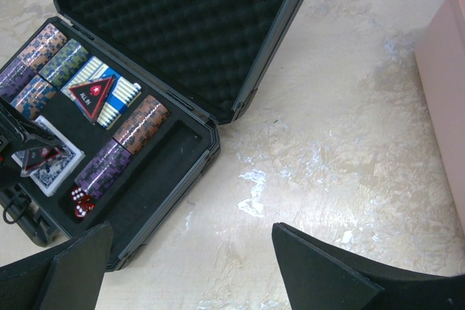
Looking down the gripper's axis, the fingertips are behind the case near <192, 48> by 0.25 m.
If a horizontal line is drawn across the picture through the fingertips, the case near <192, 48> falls above it.
